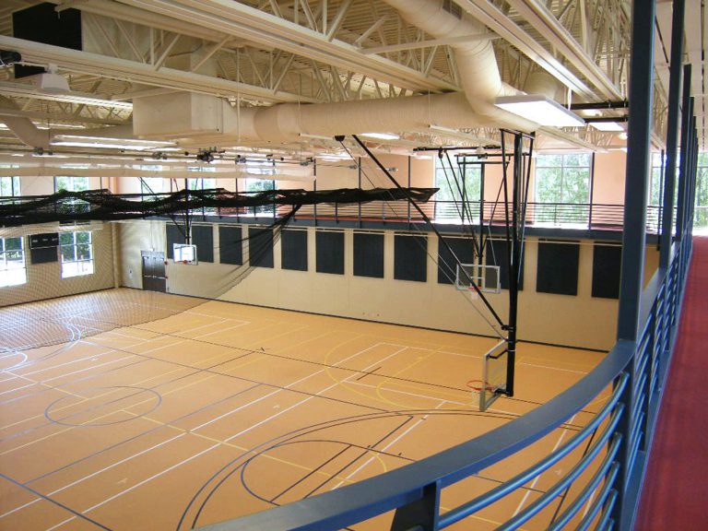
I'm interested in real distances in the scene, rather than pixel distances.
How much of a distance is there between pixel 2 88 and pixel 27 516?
6.61 metres

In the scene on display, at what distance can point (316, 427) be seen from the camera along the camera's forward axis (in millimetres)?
12164

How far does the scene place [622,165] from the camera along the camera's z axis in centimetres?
2272

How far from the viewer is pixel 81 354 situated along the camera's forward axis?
18.1m

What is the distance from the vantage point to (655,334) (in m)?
3.40

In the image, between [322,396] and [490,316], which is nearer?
[322,396]

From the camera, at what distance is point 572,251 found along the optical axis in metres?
18.1

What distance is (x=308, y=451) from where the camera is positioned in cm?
1102

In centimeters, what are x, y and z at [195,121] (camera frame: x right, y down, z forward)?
(-269, -246, 970)

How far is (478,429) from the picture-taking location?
1208cm

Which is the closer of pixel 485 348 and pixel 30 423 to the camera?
pixel 30 423

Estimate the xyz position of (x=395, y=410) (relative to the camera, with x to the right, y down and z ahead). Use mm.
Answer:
(947, 3352, 13141)

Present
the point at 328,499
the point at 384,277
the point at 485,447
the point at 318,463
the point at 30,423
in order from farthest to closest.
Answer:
the point at 384,277 → the point at 30,423 → the point at 318,463 → the point at 485,447 → the point at 328,499

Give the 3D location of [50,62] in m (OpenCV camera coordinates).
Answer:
(-3.51, -2.35, 6.57)

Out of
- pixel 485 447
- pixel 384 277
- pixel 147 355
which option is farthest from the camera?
pixel 384 277

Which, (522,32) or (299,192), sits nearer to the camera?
(522,32)

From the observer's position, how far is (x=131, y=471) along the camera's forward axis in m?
10.4

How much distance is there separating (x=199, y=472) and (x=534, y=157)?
19.2 meters

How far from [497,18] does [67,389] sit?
46.7 ft

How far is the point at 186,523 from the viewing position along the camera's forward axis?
8562 mm

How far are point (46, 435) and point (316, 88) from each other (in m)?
9.81

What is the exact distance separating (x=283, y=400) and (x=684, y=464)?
462 inches

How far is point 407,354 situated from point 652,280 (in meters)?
14.0
